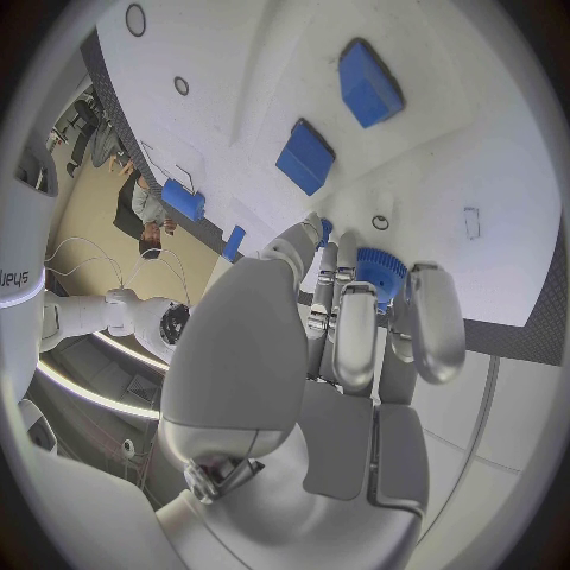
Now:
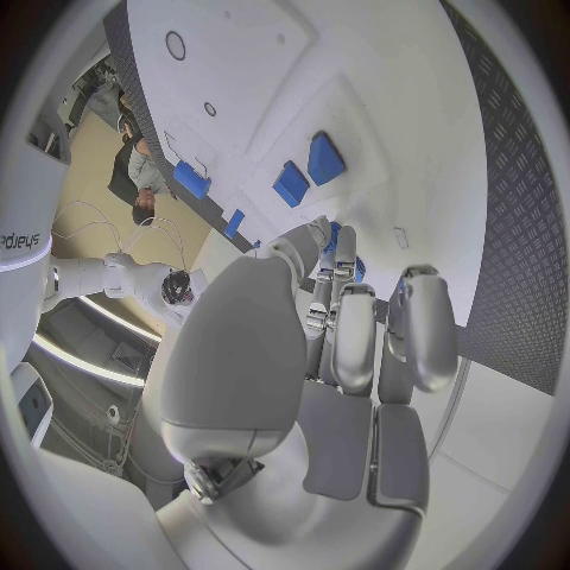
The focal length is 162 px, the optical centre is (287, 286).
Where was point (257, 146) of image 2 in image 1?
[248, 122]
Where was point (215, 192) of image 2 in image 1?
[211, 211]
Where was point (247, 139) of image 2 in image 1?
[233, 110]
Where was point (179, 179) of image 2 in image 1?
[169, 201]
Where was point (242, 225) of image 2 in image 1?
[244, 243]
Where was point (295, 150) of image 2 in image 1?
[307, 96]
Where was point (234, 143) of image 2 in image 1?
[217, 125]
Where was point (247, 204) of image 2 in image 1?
[247, 217]
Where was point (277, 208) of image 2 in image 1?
[285, 213]
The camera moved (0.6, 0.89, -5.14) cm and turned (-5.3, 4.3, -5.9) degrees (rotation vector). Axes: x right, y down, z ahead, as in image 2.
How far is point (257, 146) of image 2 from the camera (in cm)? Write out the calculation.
Match in image 1: (248, 122)
Lens distortion: too large to triangulate
Estimated depth ≈ 11.8 cm
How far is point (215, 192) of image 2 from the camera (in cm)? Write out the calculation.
Match in image 1: (211, 211)
Lens distortion: too large to triangulate
Estimated depth ≈ 27.0 cm
